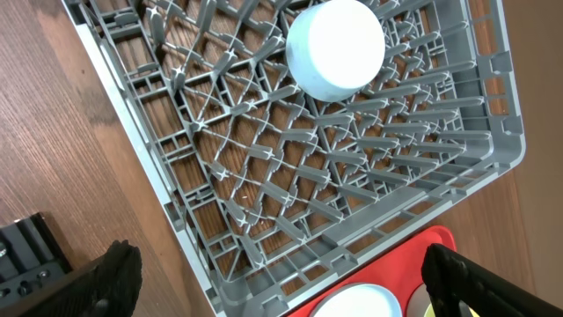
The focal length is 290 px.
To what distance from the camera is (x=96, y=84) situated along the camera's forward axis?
0.317 m

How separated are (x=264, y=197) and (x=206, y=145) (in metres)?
0.103

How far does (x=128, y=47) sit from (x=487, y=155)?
533mm

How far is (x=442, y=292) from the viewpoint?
84 mm

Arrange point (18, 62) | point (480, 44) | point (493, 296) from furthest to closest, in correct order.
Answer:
point (480, 44), point (18, 62), point (493, 296)

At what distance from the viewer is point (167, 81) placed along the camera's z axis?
320mm

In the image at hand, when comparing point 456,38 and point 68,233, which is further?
point 456,38

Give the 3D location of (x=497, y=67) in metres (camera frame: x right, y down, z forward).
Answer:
(0.312, -0.133, 0.409)

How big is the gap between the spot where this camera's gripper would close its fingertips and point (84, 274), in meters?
0.054

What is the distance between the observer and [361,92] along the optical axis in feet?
1.391

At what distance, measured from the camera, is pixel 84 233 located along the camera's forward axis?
32.5cm

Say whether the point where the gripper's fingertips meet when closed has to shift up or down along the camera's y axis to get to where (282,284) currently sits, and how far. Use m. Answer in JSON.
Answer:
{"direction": "down", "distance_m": 0.117}

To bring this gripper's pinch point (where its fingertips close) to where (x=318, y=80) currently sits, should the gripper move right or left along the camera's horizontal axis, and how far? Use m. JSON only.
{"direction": "right", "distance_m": 0.042}

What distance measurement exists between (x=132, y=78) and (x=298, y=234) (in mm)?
256

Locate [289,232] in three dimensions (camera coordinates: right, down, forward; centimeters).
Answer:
(1.0, 8.9, 34.7)

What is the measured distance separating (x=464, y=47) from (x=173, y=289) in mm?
540

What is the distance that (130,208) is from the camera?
0.339 meters

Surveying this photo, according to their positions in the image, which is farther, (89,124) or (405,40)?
(405,40)

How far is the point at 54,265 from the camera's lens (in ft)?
0.989

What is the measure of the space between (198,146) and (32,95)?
177 mm

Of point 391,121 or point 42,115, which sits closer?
point 42,115

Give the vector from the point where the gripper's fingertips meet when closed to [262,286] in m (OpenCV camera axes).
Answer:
(-0.023, 0.122, 0.254)

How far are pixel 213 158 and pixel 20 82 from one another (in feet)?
0.696

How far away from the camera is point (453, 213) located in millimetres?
523

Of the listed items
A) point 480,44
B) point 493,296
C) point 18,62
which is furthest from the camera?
point 480,44

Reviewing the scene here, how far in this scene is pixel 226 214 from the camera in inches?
14.31

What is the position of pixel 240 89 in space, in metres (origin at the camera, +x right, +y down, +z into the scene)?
(-0.052, -0.088, 0.358)
